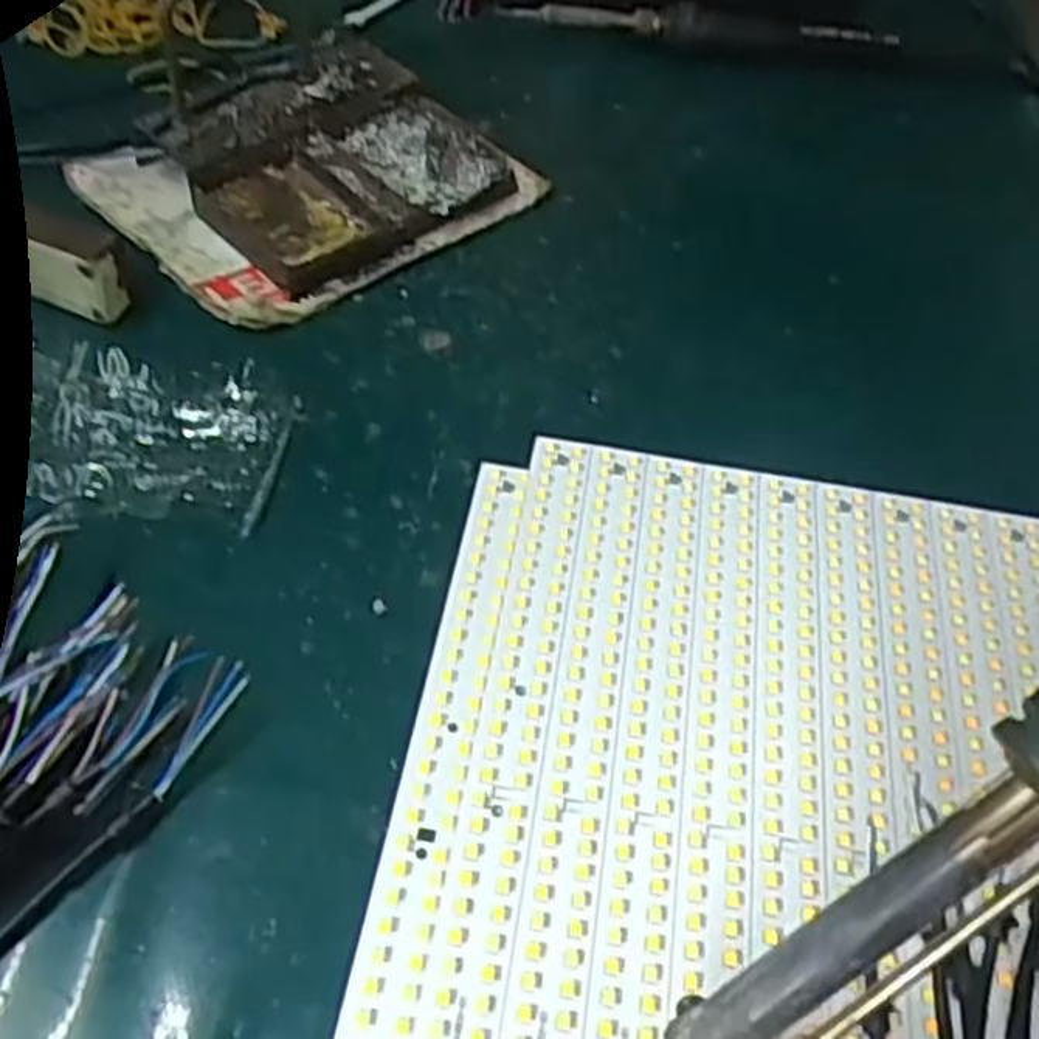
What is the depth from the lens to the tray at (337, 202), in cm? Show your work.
Edges: (63, 165), (550, 190)
Real span across the line of sight ≈ 19.0 cm
Apparent span = √((550 − 63)² + (190 − 165)²) = 488 px
Focal length ≈ 1080 px
Distance = focal length × real span / apparent span = 1080 × 19.0 / 488 = 42.0 cm
